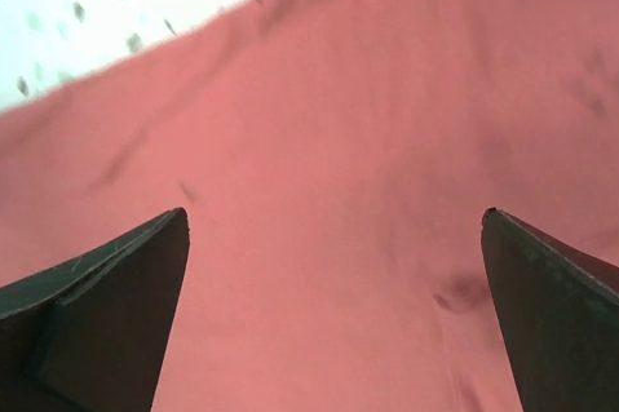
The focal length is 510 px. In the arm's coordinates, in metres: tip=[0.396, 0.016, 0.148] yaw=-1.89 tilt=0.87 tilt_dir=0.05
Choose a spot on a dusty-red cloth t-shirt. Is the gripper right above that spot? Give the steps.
Dusty-red cloth t-shirt: at (490, 25)
Spot straight below the gripper: (431, 177)
Gap right in the picture ≈ 0.030 m
Gap up in the picture ≈ 0.076 m
Picture right, in the arm's axes = (cos(yaw), sin(yaw)) = (cos(-1.89), sin(-1.89)) = (-0.314, -0.949)
Picture up, in the arm's axes = (-sin(yaw), cos(yaw)) = (0.949, -0.314)
Move = gap right × picture right + gap up × picture up = 0.030 × (-0.314, -0.949) + 0.076 × (0.949, -0.314) = (0.063, -0.052) m
New position = tip + move = (0.396, 0.016) + (0.063, -0.052) = (0.459, -0.036) m
Distance to move = √(0.063² + (-0.052)²) = 0.082 m
Lined up (within 0.02 m)? 0.082 ≥ 0.02, so no
